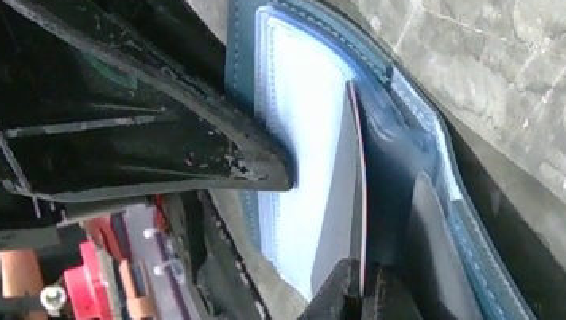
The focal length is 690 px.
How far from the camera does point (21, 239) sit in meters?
0.440

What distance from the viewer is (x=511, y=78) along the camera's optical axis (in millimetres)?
112

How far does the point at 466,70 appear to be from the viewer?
12.4cm

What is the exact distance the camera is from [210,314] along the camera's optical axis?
0.428m

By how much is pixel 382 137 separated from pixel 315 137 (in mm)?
36

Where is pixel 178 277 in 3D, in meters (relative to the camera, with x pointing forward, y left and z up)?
(0.530, 0.075, -0.088)

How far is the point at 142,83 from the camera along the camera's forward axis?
203 millimetres

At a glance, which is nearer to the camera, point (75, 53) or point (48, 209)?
point (75, 53)

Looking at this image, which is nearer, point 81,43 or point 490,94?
point 490,94

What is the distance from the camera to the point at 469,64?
0.123m

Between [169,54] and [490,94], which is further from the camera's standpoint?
[169,54]

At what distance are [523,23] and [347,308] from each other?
5.6 cm

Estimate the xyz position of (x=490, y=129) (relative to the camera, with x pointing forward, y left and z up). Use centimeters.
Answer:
(12.1, -3.8, 0.6)

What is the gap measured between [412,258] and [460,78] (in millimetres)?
39

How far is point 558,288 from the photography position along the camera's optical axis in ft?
0.364

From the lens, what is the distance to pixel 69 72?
209 millimetres

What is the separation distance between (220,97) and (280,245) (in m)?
0.055

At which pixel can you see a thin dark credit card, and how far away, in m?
[353, 177], 0.158 m
